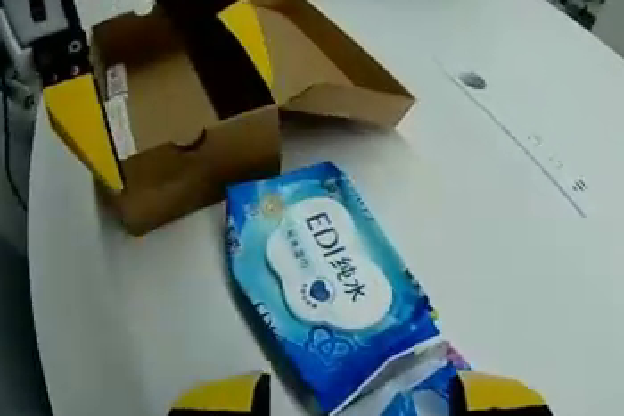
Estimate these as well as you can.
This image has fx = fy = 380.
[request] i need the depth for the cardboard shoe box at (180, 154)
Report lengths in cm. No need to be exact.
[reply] 26
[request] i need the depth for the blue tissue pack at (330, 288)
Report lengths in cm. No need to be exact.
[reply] 26
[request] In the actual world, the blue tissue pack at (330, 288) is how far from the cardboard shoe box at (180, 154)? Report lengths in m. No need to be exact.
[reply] 0.15
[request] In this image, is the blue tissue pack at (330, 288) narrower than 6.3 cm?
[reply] no
